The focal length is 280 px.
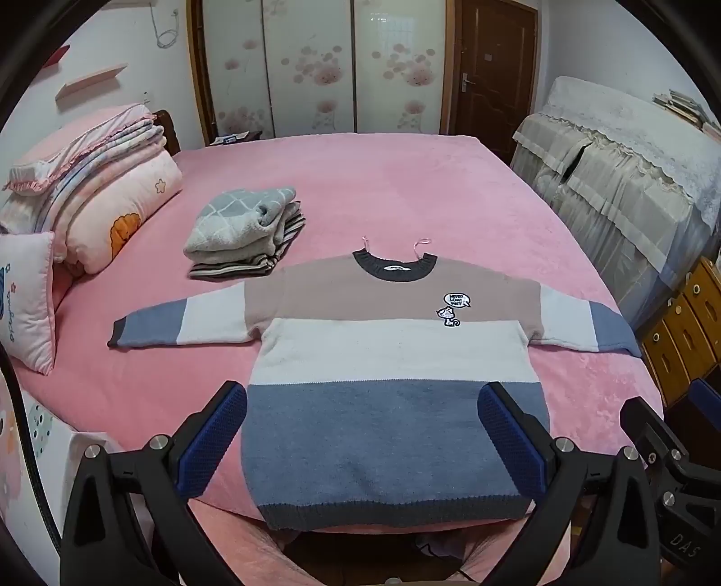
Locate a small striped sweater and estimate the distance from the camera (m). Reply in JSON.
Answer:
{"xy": [392, 361], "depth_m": 0.421}

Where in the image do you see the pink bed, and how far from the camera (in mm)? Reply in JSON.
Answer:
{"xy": [406, 189], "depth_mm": 835}

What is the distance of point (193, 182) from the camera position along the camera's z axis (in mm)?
1054

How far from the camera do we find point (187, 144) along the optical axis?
1.719 metres

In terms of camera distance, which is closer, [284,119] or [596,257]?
[596,257]

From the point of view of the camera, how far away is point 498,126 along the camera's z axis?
7.445ft

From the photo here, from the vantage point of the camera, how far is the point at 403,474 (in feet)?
1.004

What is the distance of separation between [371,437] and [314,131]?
2388 mm

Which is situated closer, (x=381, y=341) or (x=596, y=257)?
(x=381, y=341)

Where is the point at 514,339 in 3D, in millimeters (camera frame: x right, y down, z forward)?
(279, 57, 442)

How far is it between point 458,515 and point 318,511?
18.8cm

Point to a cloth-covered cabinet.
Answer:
[622,180]

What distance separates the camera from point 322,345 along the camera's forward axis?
448 millimetres

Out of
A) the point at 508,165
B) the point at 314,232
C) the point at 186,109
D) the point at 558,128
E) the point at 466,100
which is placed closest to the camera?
the point at 314,232

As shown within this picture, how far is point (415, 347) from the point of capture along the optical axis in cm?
43.9

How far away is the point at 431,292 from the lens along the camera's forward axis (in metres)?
0.528

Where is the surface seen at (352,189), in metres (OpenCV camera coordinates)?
(-0.023, -0.383, 0.848)

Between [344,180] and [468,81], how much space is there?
2.402 metres

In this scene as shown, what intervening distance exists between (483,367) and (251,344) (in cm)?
39.2

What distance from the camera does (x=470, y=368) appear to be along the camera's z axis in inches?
15.87
